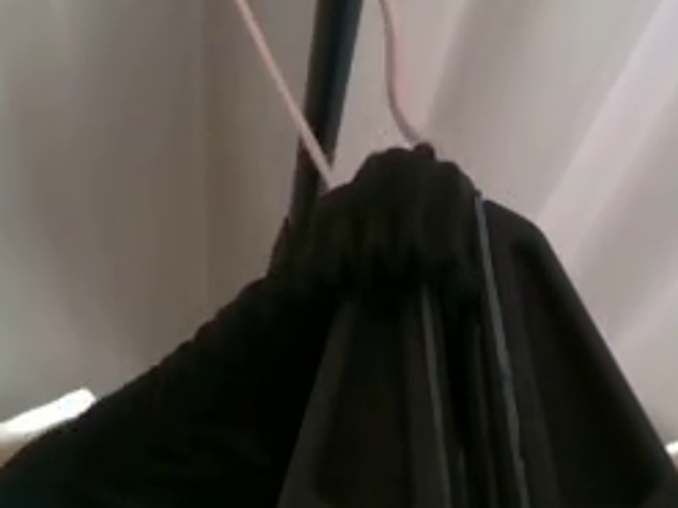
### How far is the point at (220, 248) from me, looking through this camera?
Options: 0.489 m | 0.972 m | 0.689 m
0.972 m

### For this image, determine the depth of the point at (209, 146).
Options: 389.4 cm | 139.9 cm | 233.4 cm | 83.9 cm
83.9 cm

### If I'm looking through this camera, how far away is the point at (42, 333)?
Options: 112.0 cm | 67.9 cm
112.0 cm

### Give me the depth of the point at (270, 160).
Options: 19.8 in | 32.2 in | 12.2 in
32.2 in

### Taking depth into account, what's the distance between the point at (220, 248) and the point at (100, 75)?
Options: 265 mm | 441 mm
265 mm

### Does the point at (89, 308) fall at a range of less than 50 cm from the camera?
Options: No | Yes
No

